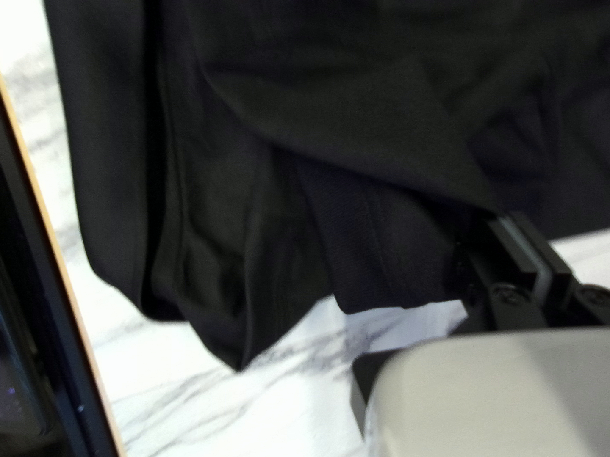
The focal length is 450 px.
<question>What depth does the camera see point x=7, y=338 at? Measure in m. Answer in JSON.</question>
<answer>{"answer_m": 0.22}</answer>
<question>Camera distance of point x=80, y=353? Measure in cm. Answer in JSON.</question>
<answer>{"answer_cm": 25}</answer>
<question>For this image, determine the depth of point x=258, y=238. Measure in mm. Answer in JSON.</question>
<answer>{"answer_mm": 221}</answer>
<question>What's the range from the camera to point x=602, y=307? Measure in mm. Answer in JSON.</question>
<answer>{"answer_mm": 107}</answer>
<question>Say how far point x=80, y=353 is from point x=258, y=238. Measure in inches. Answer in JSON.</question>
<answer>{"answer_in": 5}</answer>
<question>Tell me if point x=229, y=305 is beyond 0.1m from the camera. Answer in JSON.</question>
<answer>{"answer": true}</answer>
